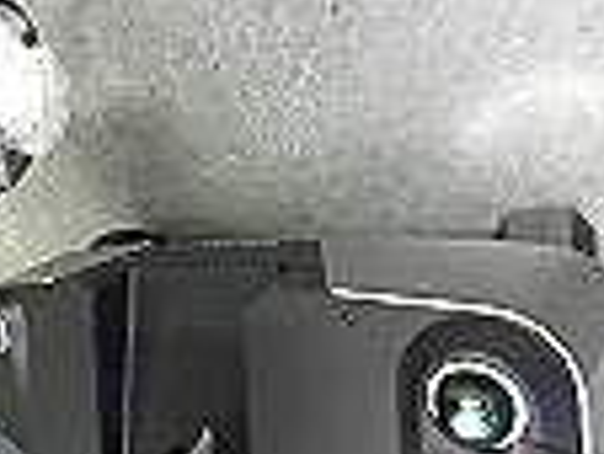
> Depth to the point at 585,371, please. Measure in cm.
25 cm
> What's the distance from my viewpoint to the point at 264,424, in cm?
36 cm
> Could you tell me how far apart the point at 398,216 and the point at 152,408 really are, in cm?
34 cm
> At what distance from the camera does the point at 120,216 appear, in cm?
83 cm
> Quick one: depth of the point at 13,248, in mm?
1036 mm
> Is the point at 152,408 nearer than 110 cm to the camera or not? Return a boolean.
true
